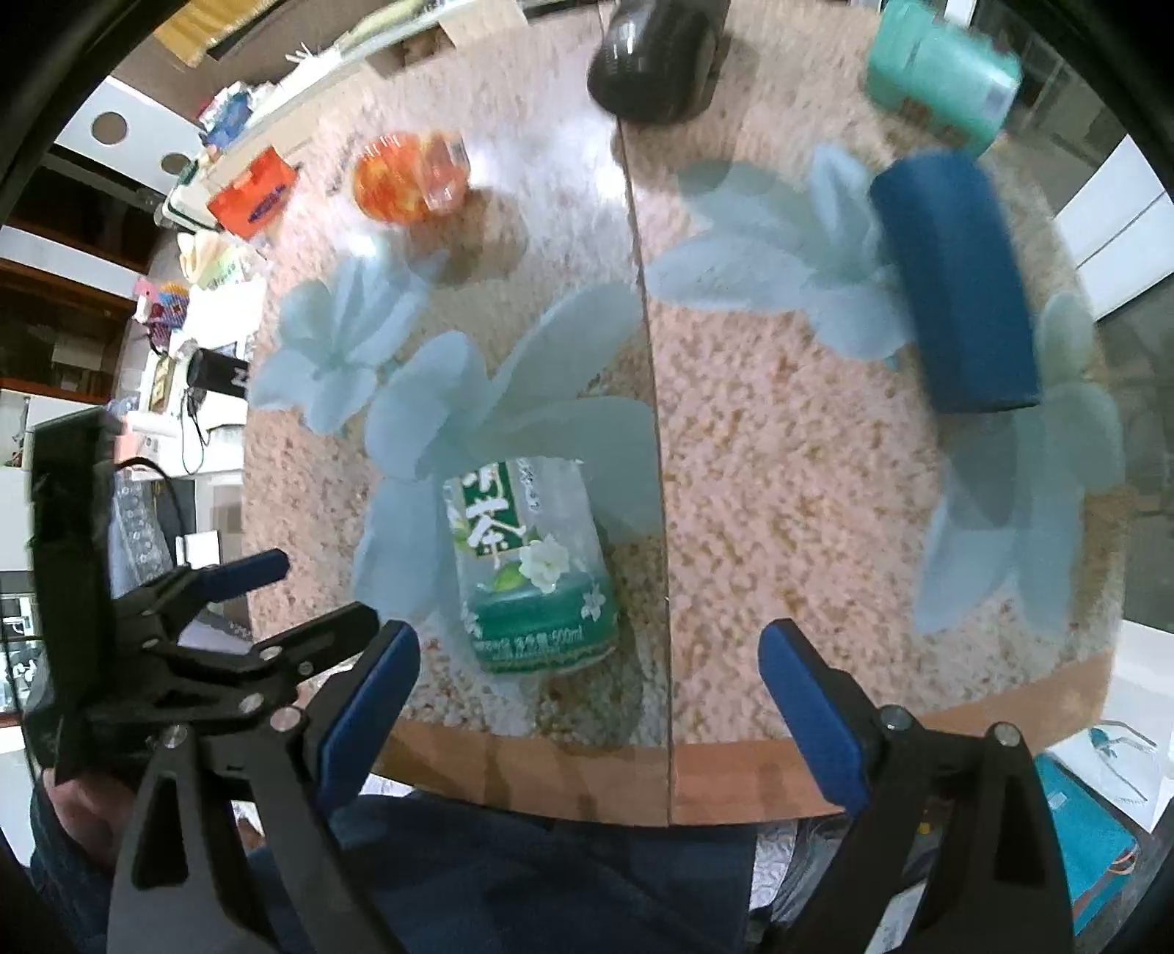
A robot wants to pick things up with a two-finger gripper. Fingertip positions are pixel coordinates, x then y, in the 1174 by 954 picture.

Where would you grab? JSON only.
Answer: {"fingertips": [[451, 585], [642, 530]]}

